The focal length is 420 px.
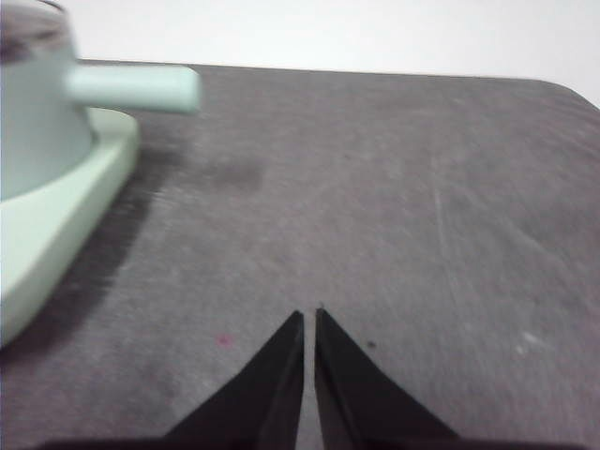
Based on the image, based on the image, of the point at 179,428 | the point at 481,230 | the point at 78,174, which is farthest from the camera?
the point at 481,230

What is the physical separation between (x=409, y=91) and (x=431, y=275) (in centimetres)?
38.9

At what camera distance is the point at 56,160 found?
11.03 inches

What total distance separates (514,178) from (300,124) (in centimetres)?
24.2

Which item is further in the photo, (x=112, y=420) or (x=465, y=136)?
(x=465, y=136)

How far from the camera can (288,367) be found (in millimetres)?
89

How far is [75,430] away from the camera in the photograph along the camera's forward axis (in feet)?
0.673

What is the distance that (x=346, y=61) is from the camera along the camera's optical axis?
0.667 meters

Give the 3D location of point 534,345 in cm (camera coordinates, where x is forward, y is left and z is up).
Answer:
(26.2, -14.0, -7.5)

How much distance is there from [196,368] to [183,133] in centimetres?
30.5

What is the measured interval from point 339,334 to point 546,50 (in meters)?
0.718

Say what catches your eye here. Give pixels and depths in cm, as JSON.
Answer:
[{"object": "steamer", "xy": [33, 104], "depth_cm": 25.4}]

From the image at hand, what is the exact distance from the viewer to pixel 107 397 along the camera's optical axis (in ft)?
0.723

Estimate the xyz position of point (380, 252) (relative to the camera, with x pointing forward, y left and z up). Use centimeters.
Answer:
(32.4, -5.6, -2.2)

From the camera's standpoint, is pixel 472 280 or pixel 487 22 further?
pixel 487 22

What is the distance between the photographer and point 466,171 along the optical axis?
434 millimetres

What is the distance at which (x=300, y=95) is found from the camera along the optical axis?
583 mm

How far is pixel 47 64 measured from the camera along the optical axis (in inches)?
10.02
